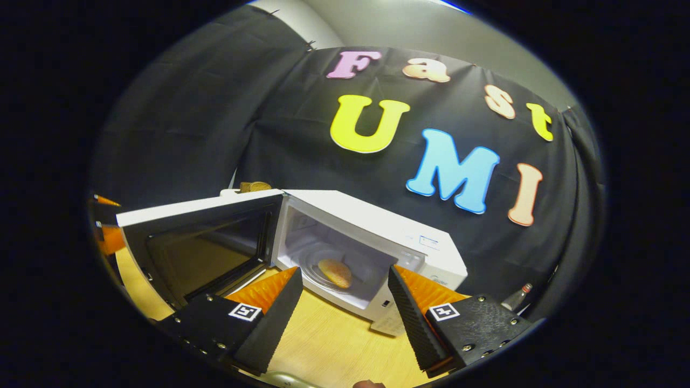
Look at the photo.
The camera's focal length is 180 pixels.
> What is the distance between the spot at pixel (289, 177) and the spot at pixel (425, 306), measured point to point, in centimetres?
approximately 85 centimetres
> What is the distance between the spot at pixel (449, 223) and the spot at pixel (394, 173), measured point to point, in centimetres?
approximately 31 centimetres
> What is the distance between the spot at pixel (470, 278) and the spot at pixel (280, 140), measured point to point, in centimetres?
approximately 116 centimetres
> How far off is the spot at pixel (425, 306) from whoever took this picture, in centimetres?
approximately 8 centimetres
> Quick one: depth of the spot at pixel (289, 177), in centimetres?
approximately 83 centimetres
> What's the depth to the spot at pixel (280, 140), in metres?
approximately 0.81 metres
